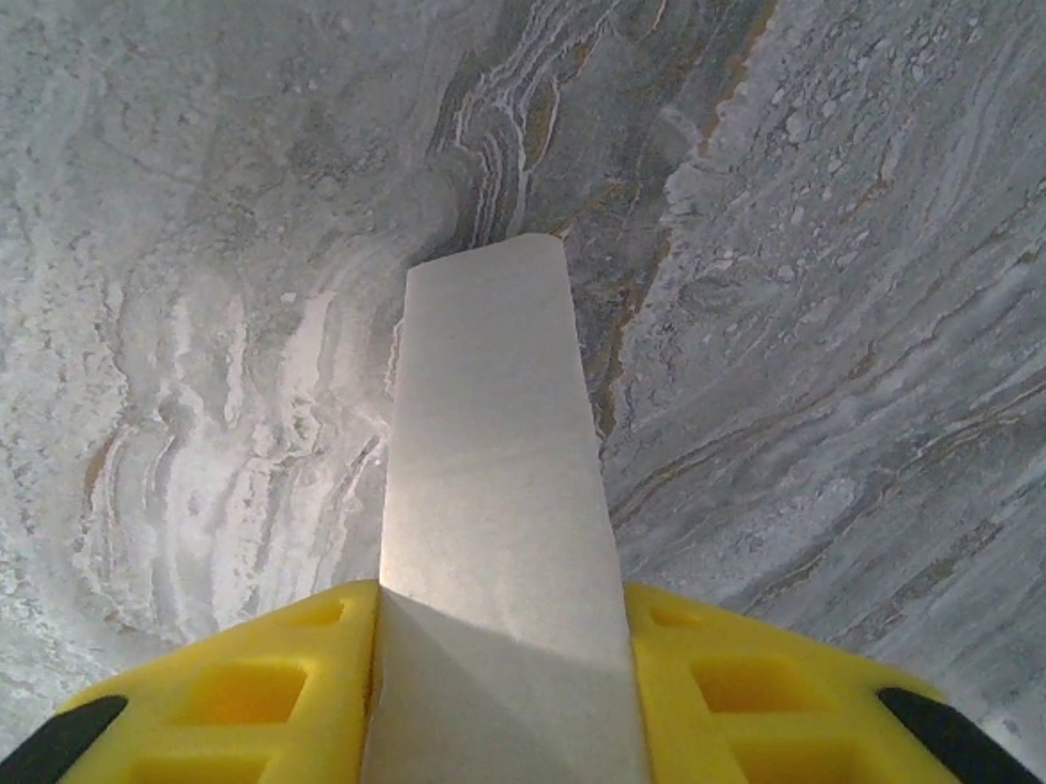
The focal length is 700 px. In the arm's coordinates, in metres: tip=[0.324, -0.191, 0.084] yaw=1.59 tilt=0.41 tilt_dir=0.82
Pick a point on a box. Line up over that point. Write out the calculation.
Box: at (485, 428)
Spot straight below the gripper: (390, 309)
Offset right in the image ≈ 0.005 m
Offset up in the image ≈ 0.015 m (as if seen from straight overhead; perspective puts the point's pixel below the landing spot)
Image right, in the arm's axes = (cos(yaw), sin(yaw)) = (cos(1.59), sin(1.59)) = (-0.019, 1.000)
Image up, in the arm's axes = (-sin(yaw), cos(yaw)) = (-1.000, -0.019)
Move = offset right × image right + offset up × image up = 0.005 × (-0.019, 1.000) + 0.015 × (-1.000, -0.019) = (-0.015, 0.005) m
Goal = tip + move = (0.324, -0.191) + (-0.015, 0.005) = (0.309, -0.186) m
Distance to move = √((-0.015)² + 0.005²) = 0.016 m
Lined up before the move (within 0.02 m)? 0.016 < 0.02, so yes
